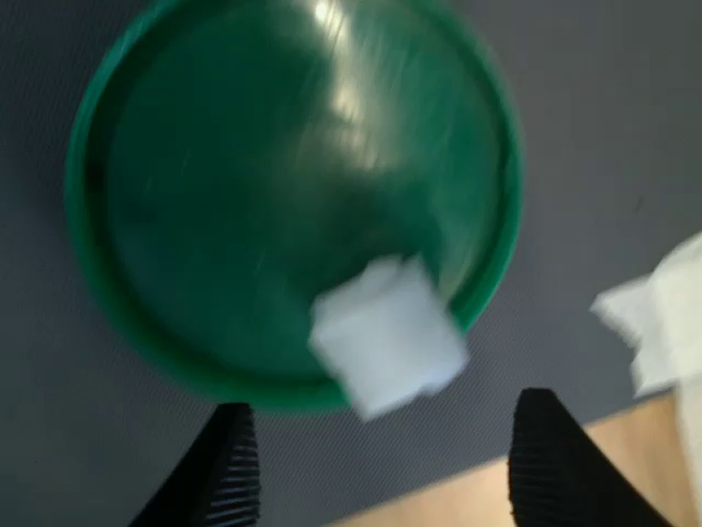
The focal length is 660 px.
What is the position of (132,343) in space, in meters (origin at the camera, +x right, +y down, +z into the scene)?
(-0.047, 0.017, 0.143)

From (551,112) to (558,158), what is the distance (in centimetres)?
1.1

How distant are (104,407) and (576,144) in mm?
120

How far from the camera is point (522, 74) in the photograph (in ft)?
0.462

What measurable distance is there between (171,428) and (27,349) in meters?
0.035

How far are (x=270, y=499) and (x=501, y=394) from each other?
6.3cm

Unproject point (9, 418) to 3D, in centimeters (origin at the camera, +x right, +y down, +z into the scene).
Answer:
(-7.4, 3.3, 14.6)

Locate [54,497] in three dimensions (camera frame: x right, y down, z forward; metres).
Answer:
(-0.069, 0.054, 0.155)

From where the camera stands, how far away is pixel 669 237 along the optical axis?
161mm

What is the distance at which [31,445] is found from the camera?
0.489ft

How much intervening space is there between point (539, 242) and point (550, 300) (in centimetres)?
1.5

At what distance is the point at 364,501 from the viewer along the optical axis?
6.68 inches

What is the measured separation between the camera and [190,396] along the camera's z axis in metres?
0.151

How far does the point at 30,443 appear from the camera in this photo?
149 millimetres

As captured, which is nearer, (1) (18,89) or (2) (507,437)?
(1) (18,89)

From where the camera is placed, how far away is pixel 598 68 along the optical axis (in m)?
0.145

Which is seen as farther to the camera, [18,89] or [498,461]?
[498,461]

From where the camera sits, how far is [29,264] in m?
0.134

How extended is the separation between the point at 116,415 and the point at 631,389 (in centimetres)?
12.7

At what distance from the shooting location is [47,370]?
143 mm
